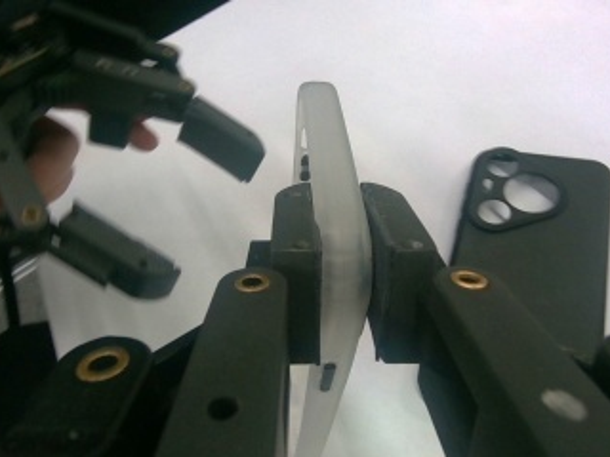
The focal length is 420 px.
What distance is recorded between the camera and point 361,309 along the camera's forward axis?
0.09m

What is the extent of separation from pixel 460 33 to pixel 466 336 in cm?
36.1

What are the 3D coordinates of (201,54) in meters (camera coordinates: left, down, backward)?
(0.109, -0.184, -0.436)

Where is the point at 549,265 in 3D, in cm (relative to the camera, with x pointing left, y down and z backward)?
(-13.0, 2.0, -21.9)

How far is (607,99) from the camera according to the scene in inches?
10.97

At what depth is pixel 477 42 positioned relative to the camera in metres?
0.34

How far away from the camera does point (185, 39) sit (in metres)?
0.46

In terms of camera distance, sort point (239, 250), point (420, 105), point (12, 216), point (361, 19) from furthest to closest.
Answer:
point (361, 19)
point (420, 105)
point (239, 250)
point (12, 216)

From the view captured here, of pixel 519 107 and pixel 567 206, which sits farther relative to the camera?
pixel 519 107

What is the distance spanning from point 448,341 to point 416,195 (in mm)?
218

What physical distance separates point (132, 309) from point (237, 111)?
19.1 centimetres

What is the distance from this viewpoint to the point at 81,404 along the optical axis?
5.3 centimetres

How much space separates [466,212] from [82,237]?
0.20 metres

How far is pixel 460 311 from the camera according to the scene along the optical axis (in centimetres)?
6.5

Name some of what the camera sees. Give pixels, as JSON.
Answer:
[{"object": "frosted case", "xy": [332, 151]}]

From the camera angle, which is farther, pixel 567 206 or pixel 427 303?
pixel 567 206

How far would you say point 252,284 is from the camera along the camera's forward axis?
76 millimetres

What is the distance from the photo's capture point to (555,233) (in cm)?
22.8
